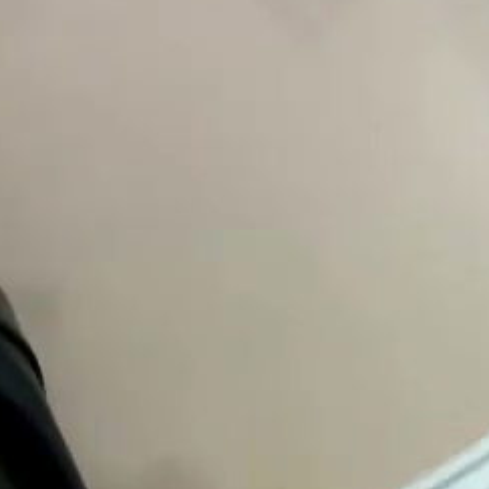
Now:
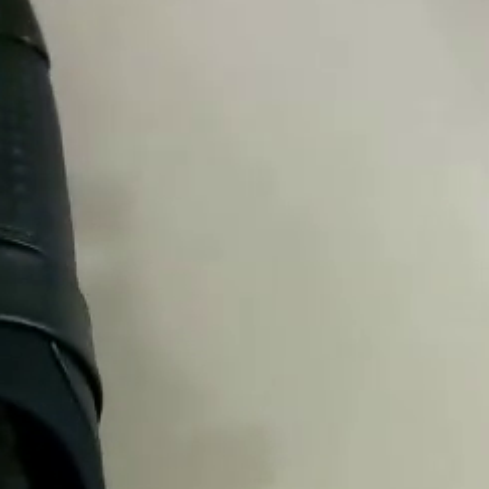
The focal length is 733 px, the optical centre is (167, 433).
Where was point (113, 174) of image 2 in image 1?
[1, 188]
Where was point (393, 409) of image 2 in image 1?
[316, 319]
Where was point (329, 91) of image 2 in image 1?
[167, 62]
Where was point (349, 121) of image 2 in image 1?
[193, 82]
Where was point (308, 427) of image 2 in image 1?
[244, 356]
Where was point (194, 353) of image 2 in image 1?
[119, 320]
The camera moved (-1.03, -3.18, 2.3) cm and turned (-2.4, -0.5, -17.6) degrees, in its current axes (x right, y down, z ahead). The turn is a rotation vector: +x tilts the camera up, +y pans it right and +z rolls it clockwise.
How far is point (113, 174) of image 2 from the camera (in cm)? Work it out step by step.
In image 1: (1, 188)
Lens distortion: too large to triangulate
Depth ≈ 24.5 cm
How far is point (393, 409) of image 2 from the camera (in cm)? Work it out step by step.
In image 1: (316, 319)
Lens distortion: too large to triangulate
Depth ≈ 29.6 cm
